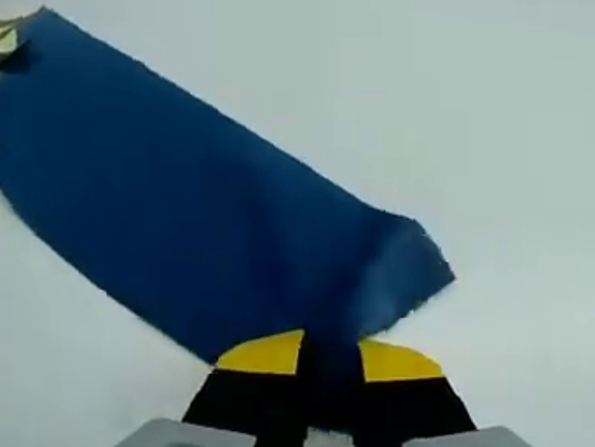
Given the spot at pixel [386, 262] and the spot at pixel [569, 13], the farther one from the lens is the spot at pixel [569, 13].
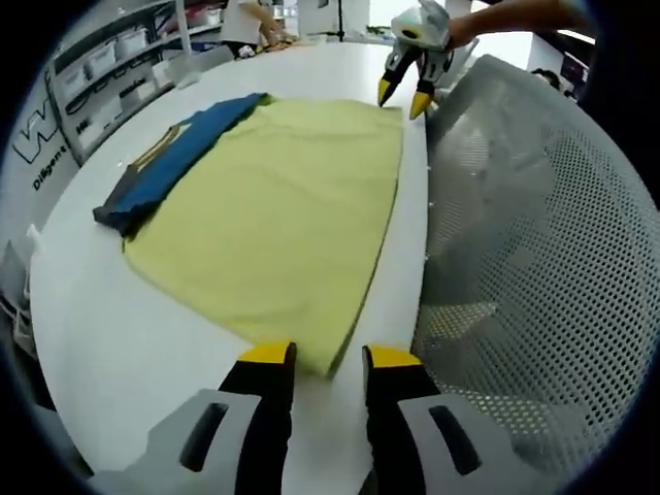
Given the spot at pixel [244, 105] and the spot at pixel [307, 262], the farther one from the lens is the spot at pixel [244, 105].
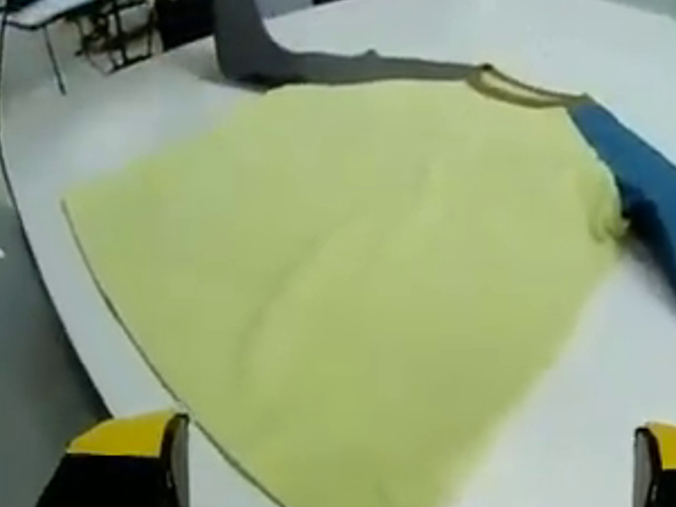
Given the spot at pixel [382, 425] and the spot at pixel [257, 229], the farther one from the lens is the spot at pixel [257, 229].
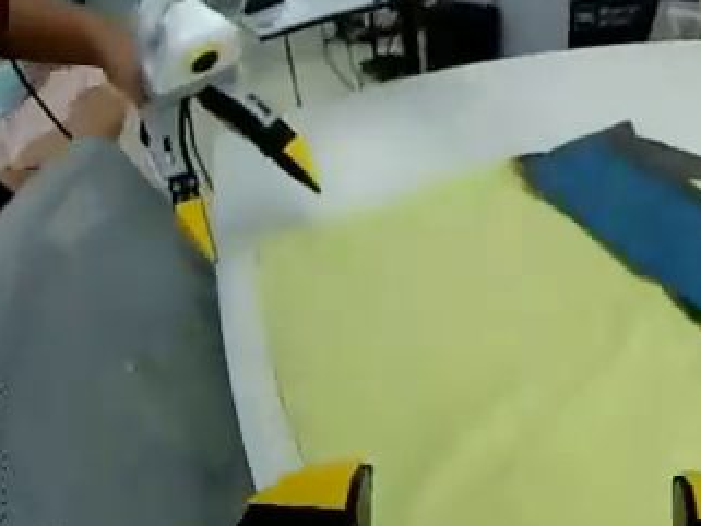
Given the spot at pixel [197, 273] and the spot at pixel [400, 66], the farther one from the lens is the spot at pixel [400, 66].
